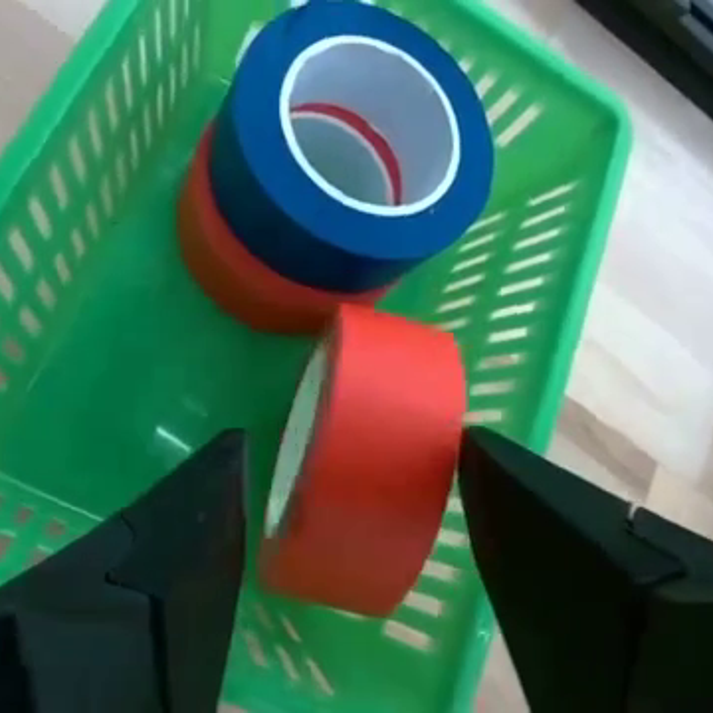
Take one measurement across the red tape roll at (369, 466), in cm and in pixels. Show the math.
Real span ≈ 5.3 cm
Edge pixels: (326, 605), (418, 323)
Span in pixels = √((418 - 326)² + (605 - 323)²) = 297 px
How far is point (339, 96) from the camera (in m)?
0.145
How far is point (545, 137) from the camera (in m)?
0.164
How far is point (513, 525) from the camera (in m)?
0.087
